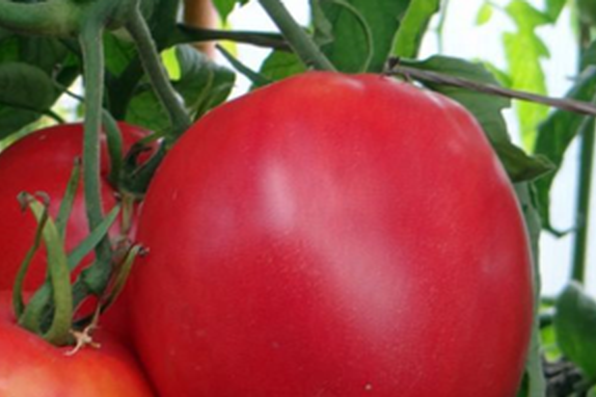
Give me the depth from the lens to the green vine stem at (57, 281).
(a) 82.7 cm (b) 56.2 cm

b

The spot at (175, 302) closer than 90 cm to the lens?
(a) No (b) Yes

b

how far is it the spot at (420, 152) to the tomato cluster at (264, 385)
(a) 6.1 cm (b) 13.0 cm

a

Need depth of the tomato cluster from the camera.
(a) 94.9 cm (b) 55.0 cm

b

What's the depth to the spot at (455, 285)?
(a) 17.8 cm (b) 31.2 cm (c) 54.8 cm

c

